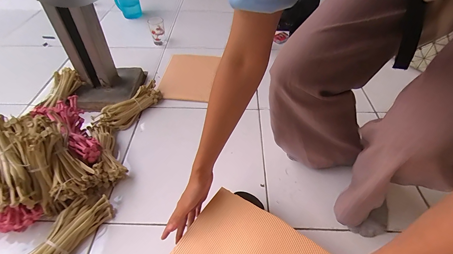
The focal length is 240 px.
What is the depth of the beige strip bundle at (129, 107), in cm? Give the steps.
Edge pixels: (90, 130), (160, 90)
Actual span ~ 26.7 cm
Span in the image = sqrt((160 - 90)**2 + (130 - 90)**2) = 81 px
Distance = focal length * actual span / span in the image = 240 * 26.7 / 81 = 79.1 cm
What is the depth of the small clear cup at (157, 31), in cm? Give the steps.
Edge pixels: (154, 17), (160, 46)
Actual span ~ 13.5 cm
Span in the image = sqrt((160 - 154)**2 + (46 - 17)**2) = 30 px
Distance = focal length * actual span / span in the image = 240 * 13.5 / 30 = 108.0 cm
